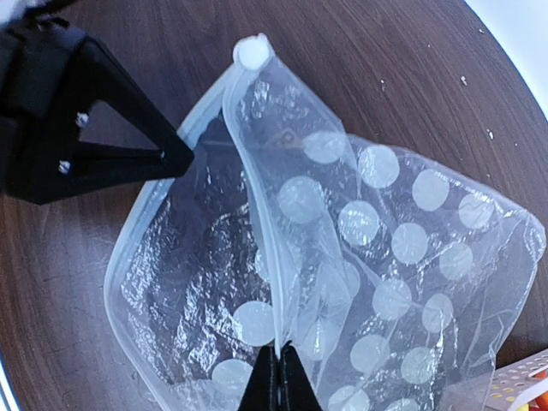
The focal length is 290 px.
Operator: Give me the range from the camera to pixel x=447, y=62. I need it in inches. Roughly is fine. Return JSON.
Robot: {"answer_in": 11}
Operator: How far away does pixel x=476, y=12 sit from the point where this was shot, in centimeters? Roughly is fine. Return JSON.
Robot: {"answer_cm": 34}
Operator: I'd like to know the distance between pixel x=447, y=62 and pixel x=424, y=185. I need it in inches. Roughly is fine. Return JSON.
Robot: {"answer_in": 7}
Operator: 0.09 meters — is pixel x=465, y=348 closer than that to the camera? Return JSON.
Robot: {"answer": false}
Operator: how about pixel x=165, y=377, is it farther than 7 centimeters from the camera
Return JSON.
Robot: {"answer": true}
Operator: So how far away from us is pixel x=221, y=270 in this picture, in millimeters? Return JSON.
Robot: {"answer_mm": 183}
